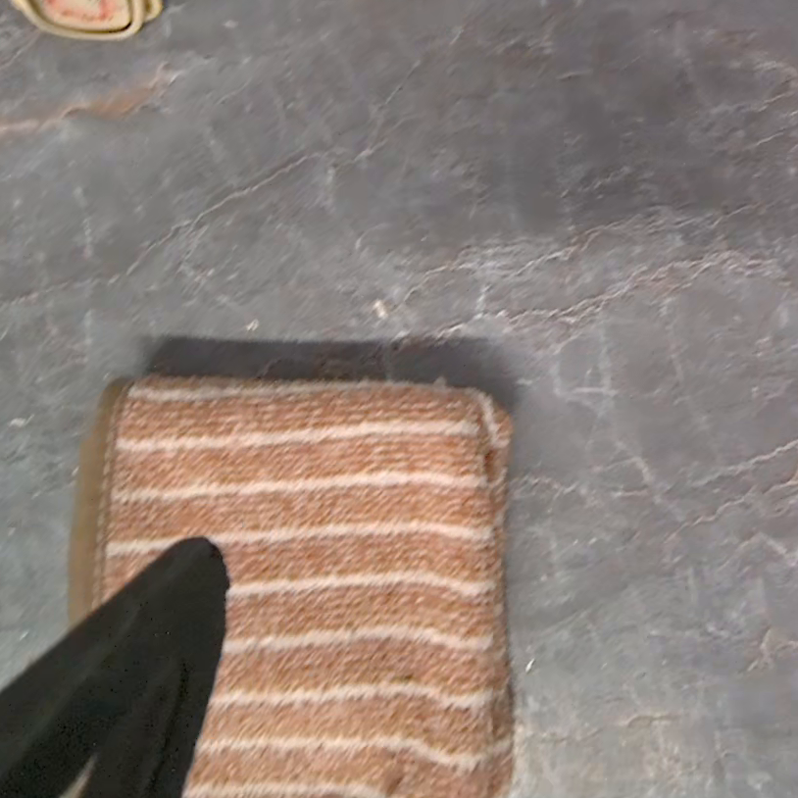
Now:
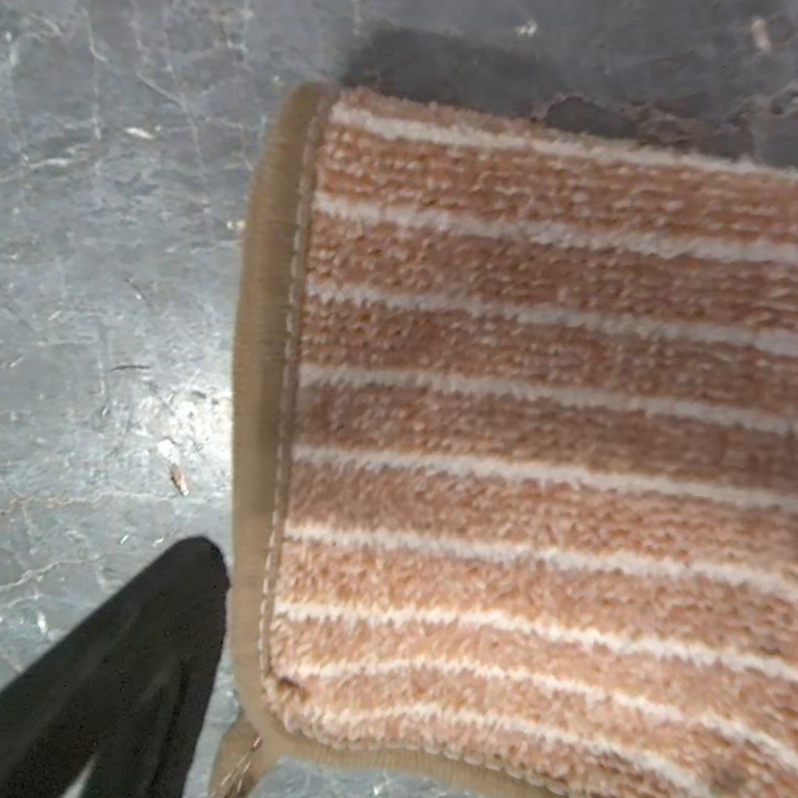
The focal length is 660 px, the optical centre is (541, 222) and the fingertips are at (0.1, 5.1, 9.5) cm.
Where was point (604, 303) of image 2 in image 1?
[286, 474]
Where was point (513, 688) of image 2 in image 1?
[259, 756]
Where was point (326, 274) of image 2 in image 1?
[124, 486]
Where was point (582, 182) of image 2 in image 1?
[268, 408]
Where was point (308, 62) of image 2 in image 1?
[125, 363]
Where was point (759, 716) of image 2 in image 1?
[406, 727]
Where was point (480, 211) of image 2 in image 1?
[211, 433]
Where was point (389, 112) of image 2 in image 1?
[163, 386]
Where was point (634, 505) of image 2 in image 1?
[317, 598]
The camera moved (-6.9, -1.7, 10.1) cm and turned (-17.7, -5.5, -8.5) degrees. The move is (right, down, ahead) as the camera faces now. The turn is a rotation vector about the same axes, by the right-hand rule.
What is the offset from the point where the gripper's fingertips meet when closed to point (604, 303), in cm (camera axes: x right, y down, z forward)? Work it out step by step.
Same point in image 1: (286, 474)
Lens distortion: small
Corrected for the turn = (286, 474) rotated by (17.7, 5.5, 8.5) degrees = (352, 223)
Parallax in x = 352 − 604 = -252 px
Pixels from centre = 352 − 541 = -189 px
Depth = (focal length × move right − pixels from centre × move ahead) / parallax = (660 × (-6.9) − (-189) × 10.1) / (-252) = (-4554 − (-1908.9)) / (-252) = -2645.1 / (-252) = 10.5 cm
Right of the camera = (x − centre x) × depth / focal length = (604 − 541) × 10.5 / 660 = 1.0 cm
Down from the camera = (y − centre y) × depth / focal length = (303 − 222) × 10.5 / 660 = 1.3 cm
Offset = (right, down, depth) − fingertips = (1.0, 1.3, 10.5) − (0.1, 5.1, 9.5) = (0.9, -3.8, 1.0) cm
If I closed now, would that point be between the fingertips? no
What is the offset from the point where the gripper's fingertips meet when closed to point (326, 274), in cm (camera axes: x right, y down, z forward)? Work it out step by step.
Same point in image 1: (124, 486)
Lens distortion: small
Corrected for the turn = (124, 486) rotated by (17.7, 5.5, 8.5) degrees = (212, 210)
Parallax in x = 212 − 326 = -114 px
Pixels from centre = 212 − 541 = -329 px
Depth = (focal length × move right − pixels from centre × move ahead) / parallax = (660 × (-6.9) − (-329) × 10.1) / (-114) = (-4554 − (-3322.9)) / (-114) = -1231.1 / (-114) = 10.8 cm
Right of the camera = (x − centre x) × depth / focal length = (326 − 541) × 10.8 / 660 = -3.5 cm
Down from the camera = (y − centre y) × depth / focal length = (274 − 222) × 10.8 / 660 = 0.9 cm
Offset = (right, down, depth) − fingertips = (-3.5, 0.9, 10.8) − (0.1, 5.1, 9.5) = (-3.6, -4.2, 1.3) cm
If I closed now, would that point be between the fingertips? no
